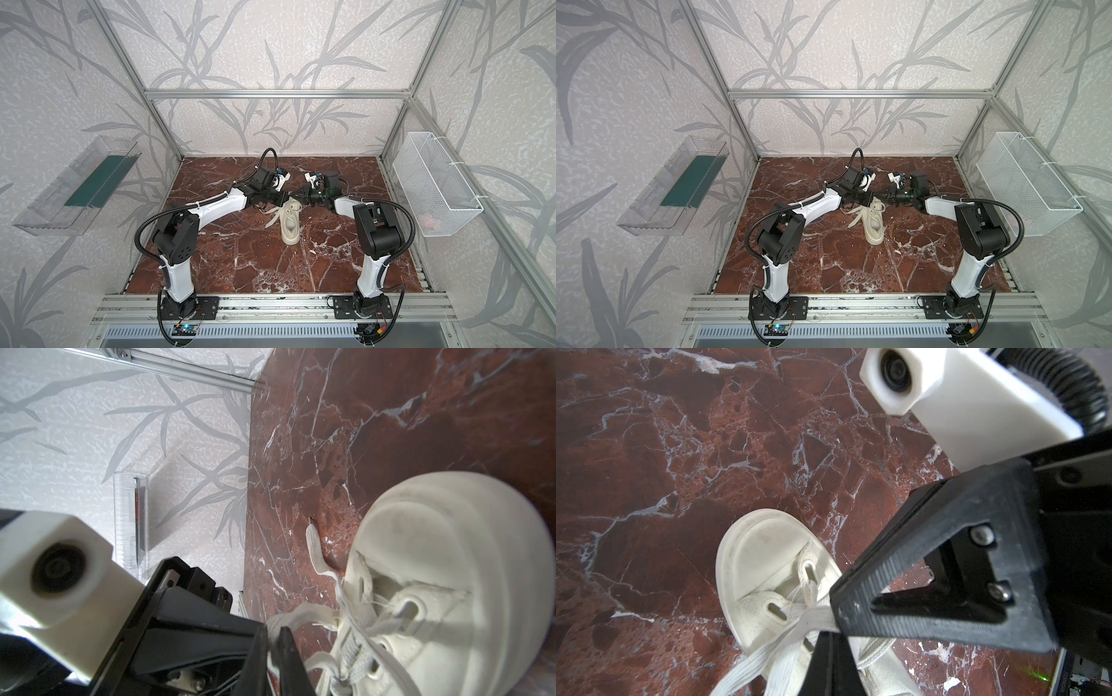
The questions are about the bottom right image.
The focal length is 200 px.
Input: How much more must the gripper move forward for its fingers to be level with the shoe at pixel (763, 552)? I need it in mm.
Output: 61 mm
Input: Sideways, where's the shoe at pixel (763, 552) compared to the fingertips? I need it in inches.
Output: 2.0 in left
